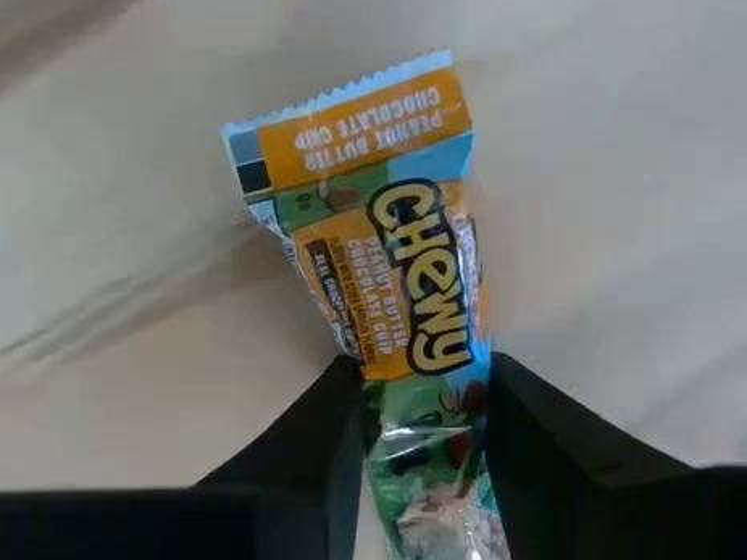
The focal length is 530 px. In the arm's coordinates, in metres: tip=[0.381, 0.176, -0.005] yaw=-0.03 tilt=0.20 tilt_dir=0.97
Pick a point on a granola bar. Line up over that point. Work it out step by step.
Granola bar: at (384, 268)
Spot straight below the gripper: (419, 375)
Offset right in the image: about -0.011 m
Offset up in the image: about 0.026 m
Image right, in the arm's axes = (cos(yaw), sin(yaw)) = (cos(-0.03), sin(-0.03)) = (1.000, -0.030)
Image up, in the arm's axes = (-sin(yaw), cos(yaw)) = (0.030, 1.000)
Move = offset right * image right + offset up * image up = -0.011 * (1.000, -0.030) + 0.026 * (0.030, 1.000) = (-0.010, 0.026) m
Goal = tip + move = (0.381, 0.176) + (-0.010, 0.026) = (0.371, 0.202) m
Distance to move = sqrt((-0.010)^2 + 0.026^2) = 0.028 m
Lined up already (within 0.02 m)? 0.028 >= 0.02, so no
